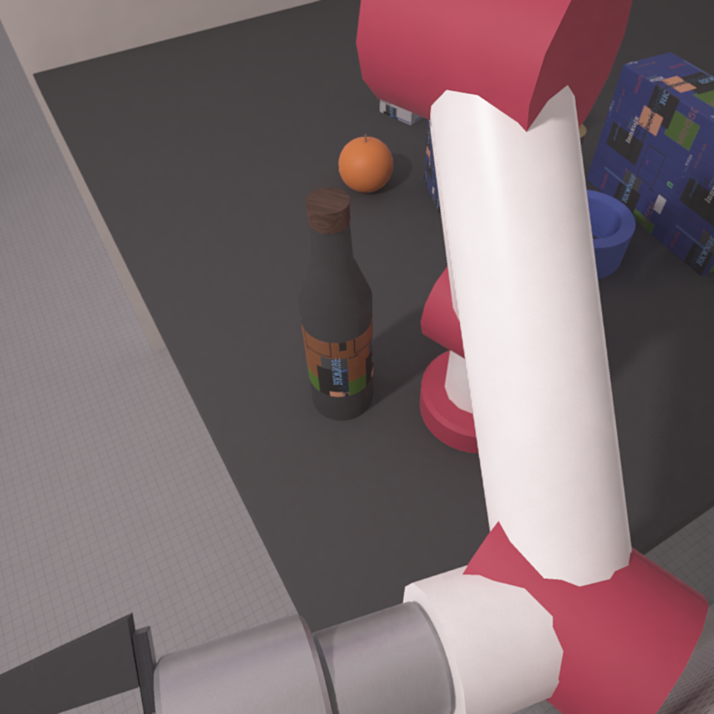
Q: What's the extra depth of the spot at 430,135 beyond the bottle at 335,312? Measure in mm. Leave out the unit.
A: 286
Q: How far is the spot at 615,206 from me, looking through this camera? Measure in mm. Leave out the unit.
A: 684
Q: What is the depth value of the spot at 687,166? Measure in mm. Leave out the unit.
A: 645
Q: Tell me the distance from the viewpoint to the spot at 625,586. Measure in mm. Leave out the unit.
A: 244
